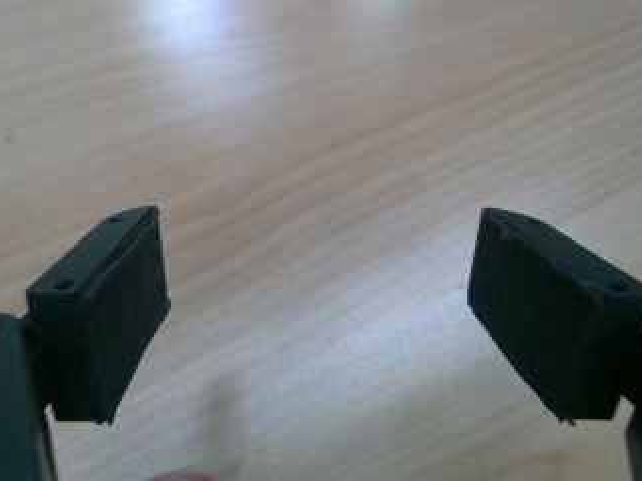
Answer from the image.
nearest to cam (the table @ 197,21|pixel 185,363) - Pixel 185,363
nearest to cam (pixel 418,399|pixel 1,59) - Pixel 418,399
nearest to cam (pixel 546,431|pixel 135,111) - Pixel 546,431
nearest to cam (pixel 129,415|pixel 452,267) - Pixel 129,415
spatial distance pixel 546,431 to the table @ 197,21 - 25.3 cm
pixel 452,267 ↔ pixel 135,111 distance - 15.7 cm
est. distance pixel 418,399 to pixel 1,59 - 26.5 cm
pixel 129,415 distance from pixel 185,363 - 2.1 cm
